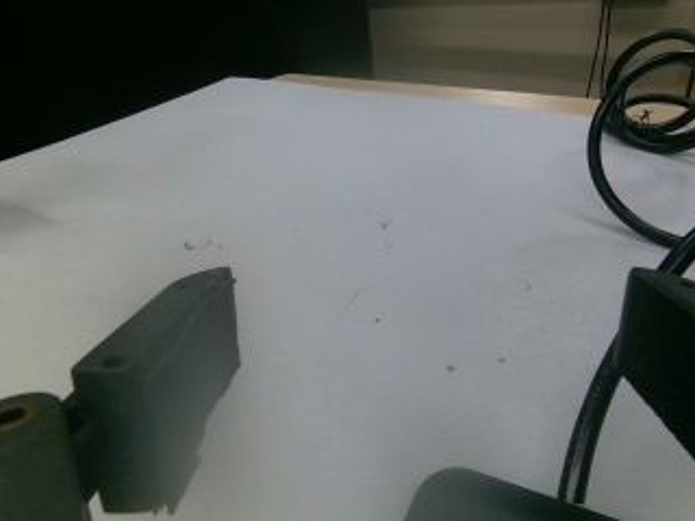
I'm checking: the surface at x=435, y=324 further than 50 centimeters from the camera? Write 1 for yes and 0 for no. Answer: 0
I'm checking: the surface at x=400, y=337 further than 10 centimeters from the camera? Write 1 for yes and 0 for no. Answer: 1
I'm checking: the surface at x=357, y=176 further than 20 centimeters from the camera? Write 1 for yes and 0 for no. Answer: 1
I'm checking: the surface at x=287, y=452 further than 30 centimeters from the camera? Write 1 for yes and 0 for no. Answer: 0
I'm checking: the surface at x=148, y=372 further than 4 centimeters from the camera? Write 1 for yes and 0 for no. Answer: 1
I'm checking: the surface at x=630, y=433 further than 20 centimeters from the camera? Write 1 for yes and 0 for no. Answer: 0
